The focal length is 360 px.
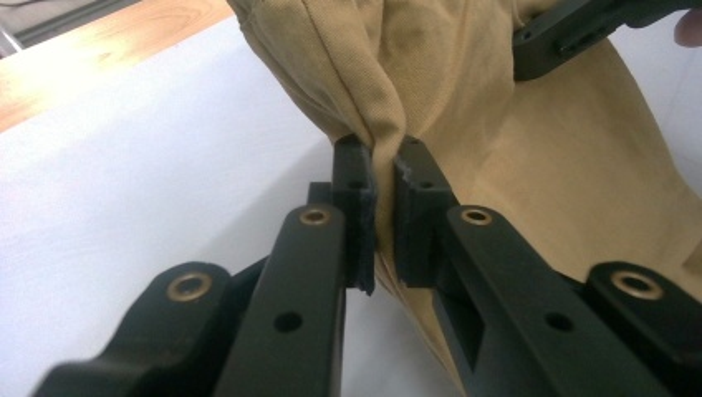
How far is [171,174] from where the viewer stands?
0.647 ft

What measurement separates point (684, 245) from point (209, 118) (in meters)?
0.26

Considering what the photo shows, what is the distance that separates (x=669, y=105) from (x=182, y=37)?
37.4cm

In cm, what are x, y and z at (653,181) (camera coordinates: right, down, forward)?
(15.2, -0.9, 18.0)

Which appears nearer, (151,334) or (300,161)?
(151,334)

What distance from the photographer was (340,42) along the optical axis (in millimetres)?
90

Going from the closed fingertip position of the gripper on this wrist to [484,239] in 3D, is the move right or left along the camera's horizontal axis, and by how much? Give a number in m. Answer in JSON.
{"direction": "right", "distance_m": 0.021}

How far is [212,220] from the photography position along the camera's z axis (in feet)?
0.60

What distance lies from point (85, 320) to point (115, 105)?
5.30 inches

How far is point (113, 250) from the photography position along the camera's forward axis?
171 millimetres

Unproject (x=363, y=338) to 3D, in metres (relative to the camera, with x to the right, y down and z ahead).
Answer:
(0.005, 0.061, 0.158)

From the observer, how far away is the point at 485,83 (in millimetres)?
132

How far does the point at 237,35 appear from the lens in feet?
0.89

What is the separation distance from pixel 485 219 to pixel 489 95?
0.08 meters

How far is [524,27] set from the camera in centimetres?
14.3

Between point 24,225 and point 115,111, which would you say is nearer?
point 24,225

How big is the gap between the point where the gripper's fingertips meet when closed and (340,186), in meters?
0.02

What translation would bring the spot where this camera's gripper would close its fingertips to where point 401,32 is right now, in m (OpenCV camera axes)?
(0.011, -0.047, 0.003)

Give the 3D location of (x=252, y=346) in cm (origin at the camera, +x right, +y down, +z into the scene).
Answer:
(-1.3, 2.0, 4.8)

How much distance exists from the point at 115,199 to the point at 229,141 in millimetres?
67

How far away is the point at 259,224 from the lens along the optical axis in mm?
184

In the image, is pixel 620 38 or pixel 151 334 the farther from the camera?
pixel 620 38

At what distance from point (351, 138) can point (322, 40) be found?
0.03 meters

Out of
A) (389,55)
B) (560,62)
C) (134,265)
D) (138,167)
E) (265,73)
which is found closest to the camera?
(389,55)

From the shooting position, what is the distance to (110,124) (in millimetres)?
213

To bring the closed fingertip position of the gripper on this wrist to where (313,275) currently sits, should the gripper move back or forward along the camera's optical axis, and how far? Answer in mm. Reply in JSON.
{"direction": "back", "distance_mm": 47}

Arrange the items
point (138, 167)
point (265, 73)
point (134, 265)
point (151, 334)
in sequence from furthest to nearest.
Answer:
point (265, 73) > point (138, 167) > point (134, 265) > point (151, 334)
